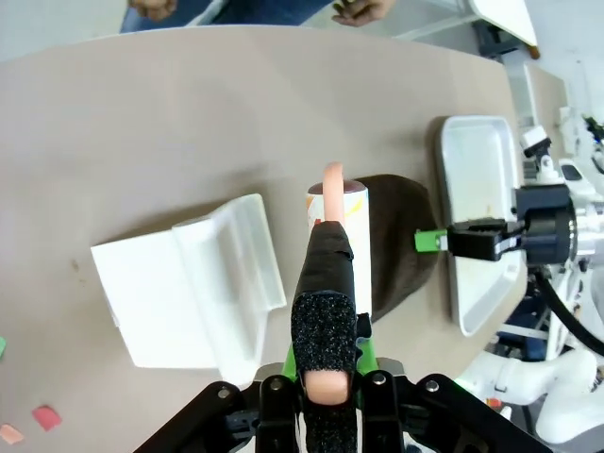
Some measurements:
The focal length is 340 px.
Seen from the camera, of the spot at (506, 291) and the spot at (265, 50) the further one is the spot at (506, 291).
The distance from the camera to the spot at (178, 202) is 10 inches.
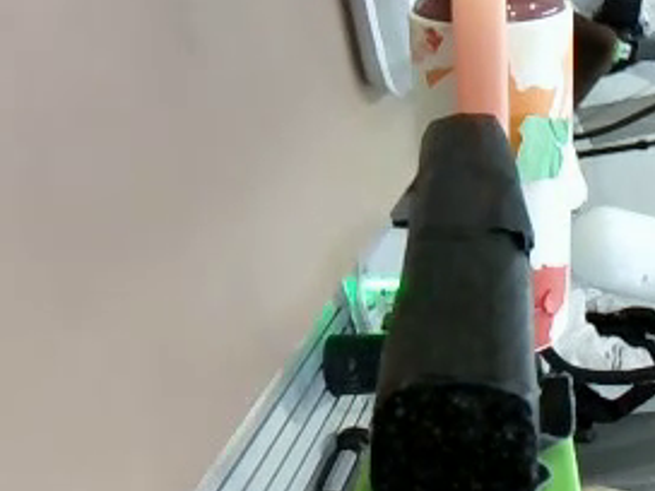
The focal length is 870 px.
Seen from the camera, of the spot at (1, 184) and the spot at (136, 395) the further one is the spot at (136, 395).
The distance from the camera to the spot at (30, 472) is 15 inches.
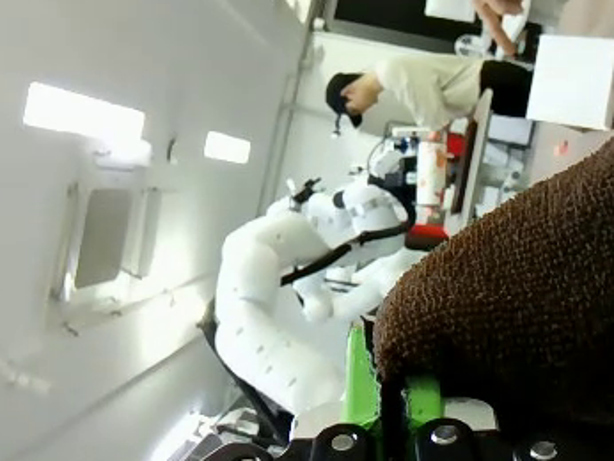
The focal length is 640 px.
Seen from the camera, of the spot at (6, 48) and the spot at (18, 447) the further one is the spot at (18, 447).
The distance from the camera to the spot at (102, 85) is 115 inches.
